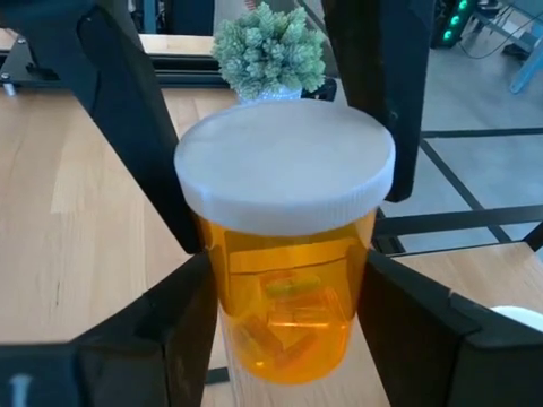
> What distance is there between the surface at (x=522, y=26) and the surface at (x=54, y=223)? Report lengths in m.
3.662 metres.
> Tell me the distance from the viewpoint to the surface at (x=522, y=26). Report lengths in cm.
291.5 centimetres.
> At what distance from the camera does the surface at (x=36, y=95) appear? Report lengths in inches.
19.4 inches.
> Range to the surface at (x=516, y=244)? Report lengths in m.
0.230 metres.
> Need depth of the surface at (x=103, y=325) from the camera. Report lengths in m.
0.060 metres.
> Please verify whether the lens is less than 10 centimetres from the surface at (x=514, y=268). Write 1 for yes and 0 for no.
0
